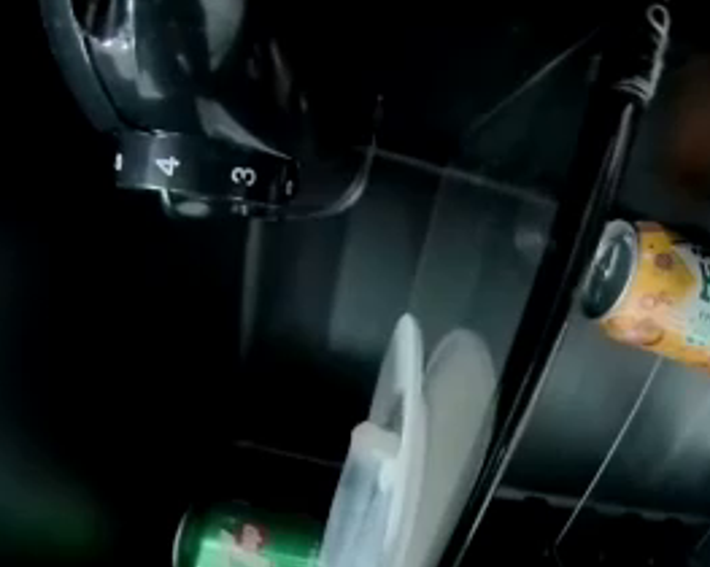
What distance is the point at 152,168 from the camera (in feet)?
0.247

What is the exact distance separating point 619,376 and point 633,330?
144mm

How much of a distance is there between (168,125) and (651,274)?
19.3 centimetres

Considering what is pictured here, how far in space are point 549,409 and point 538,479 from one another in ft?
0.246

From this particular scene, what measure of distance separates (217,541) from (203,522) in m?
0.015

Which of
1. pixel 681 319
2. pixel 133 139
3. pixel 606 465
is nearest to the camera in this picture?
pixel 133 139

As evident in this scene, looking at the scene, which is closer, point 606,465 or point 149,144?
point 149,144

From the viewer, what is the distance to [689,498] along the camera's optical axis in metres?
0.303

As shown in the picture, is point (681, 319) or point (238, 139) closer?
point (238, 139)

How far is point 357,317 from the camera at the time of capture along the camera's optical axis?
0.306m

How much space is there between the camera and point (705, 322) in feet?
0.534

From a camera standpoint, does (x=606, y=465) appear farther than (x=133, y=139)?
Yes

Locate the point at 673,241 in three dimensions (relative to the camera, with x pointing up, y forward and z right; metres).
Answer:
(0.029, 0.169, 0.149)

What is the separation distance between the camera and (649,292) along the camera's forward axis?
168 mm

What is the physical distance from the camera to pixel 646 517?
1.030ft

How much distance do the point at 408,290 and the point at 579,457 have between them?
0.703 feet

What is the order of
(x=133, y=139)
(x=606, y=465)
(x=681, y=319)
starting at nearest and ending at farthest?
(x=133, y=139) → (x=681, y=319) → (x=606, y=465)

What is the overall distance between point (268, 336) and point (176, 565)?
0.178 m

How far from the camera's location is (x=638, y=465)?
0.990 ft

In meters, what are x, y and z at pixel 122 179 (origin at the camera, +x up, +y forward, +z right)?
(0.022, 0.079, -0.045)

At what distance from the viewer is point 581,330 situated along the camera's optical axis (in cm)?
28.8

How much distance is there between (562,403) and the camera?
11.75 inches

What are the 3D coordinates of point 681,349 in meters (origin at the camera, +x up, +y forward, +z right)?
(-0.023, 0.173, 0.166)
